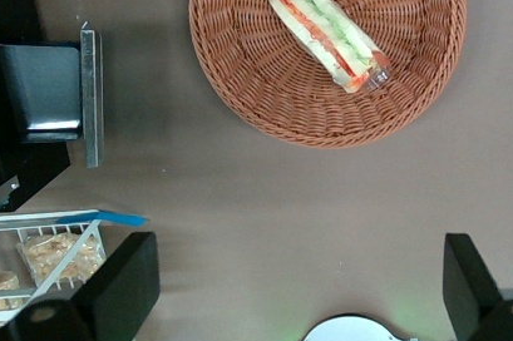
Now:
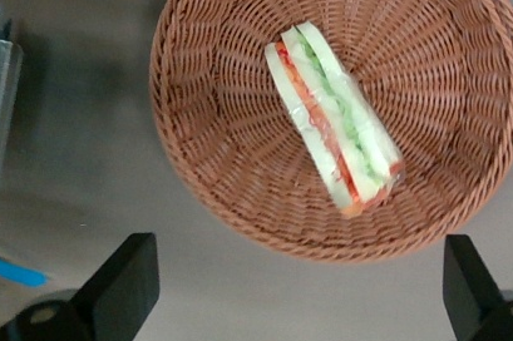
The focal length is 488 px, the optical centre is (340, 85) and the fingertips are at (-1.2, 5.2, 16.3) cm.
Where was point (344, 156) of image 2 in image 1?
[338, 51]
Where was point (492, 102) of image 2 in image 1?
out of view
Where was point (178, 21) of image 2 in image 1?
out of view
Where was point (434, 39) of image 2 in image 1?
out of view
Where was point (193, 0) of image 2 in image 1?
out of view
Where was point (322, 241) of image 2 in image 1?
[343, 131]
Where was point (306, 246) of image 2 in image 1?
[332, 137]
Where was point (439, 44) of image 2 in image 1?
out of view
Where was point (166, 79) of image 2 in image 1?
[204, 36]
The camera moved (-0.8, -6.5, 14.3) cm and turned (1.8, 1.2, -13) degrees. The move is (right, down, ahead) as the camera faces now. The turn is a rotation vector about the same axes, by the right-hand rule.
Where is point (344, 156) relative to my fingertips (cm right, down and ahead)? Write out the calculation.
Match in image 1: (338, 51)
Lens distortion: small
Corrected for the turn = (338, 51) rotated by (-1.8, -1.2, 13) degrees = (334, 66)
Disparity in y = 66 - 156 = -90 px
Pixels from centre = 66 - 85 = -19 px
Depth = (focal length · move down - pixels from centre · move ahead) / disparity = (488 · (-6.5) - (-19) · 14.3) / (-90) = (-3172 - (-271.7)) / (-90) = -2900.3 / (-90) = 32.2 cm
Right of the camera = (x - centre x) · depth / focal length = (344 - 340) · 32.2 / 488 = 0.3 cm
Down from the camera = (y - centre y) · depth / focal length = (156 - 85) · 32.2 / 488 = 4.7 cm
From the fingertips = (right, down, depth) - fingertips = (0.3, 4.7, 32.2) - (-1.2, 5.2, 16.3) = (1.5, -0.5, 15.9) cm
Would the fingertips close on that exact spot? no
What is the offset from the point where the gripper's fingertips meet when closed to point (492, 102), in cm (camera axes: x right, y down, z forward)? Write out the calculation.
Match in image 1: out of view, so can't triangulate
Estimated depth ≈ 38.3 cm
Right of the camera = (x - centre x) · depth / focal length = (492 - 340) · 38.3 / 488 = 11.9 cm
Down from the camera = (y - centre y) · depth / focal length = (102 - 85) · 38.3 / 488 = 1.3 cm
From the fingertips = (right, down, depth) - fingertips = (11.9, 1.3, 38.3) - (-1.2, 5.2, 16.3) = (13.1, -3.9, 22.0) cm
Would the fingertips close on that exact spot? no
